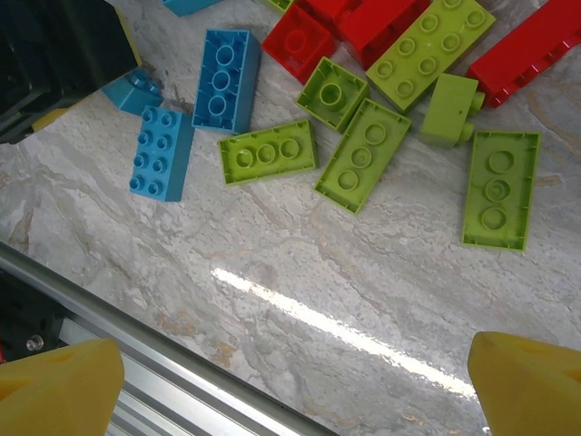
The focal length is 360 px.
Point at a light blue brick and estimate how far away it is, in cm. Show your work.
Location: (166, 136)
Opposite edges: (154, 198), (170, 110)
Size in pixels = sqrt((170 - 154)**2 + (198 - 110)**2) = 89 px
True size ~ 6.1 cm
Depth = focal length * true size / size in pixels = 360 * 6.1 / 89 = 24.7 cm
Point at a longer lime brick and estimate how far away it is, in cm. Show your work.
Location: (374, 135)
Opposite edges: (335, 201), (388, 109)
Size in pixels = sqrt((388 - 335)**2 + (201 - 109)**2) = 106 px
True size ~ 6.3 cm
Depth = focal length * true size / size in pixels = 360 * 6.3 / 106 = 21.4 cm
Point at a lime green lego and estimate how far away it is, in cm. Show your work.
Location: (450, 24)
Opposite edges: (409, 27), (449, 66)
Size in pixels = sqrt((449 - 409)**2 + (66 - 27)**2) = 56 px
True size ~ 3.1 cm
Depth = focal length * true size / size in pixels = 360 * 3.1 / 56 = 19.9 cm
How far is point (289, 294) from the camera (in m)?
0.24
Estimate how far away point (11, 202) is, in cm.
32.1
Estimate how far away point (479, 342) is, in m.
0.09
